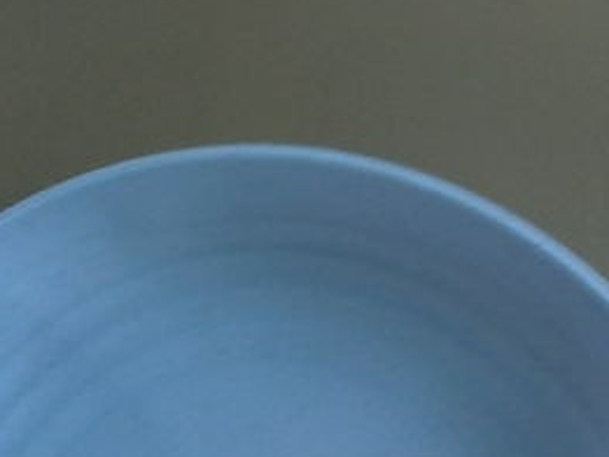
| depth at pixel x=509, y=446 | 0.238 meters |
| front-most of pixel x=1, y=31, pixel x=344, y=192 | Pixel x=344, y=192 |
| estimated depth of pixel x=465, y=45 | 0.246 meters |
| measured depth of pixel x=432, y=1 | 0.248 meters |
| distance from camera to pixel x=512, y=178 | 0.244 meters |
| camera range to pixel x=369, y=378 | 0.245 meters |
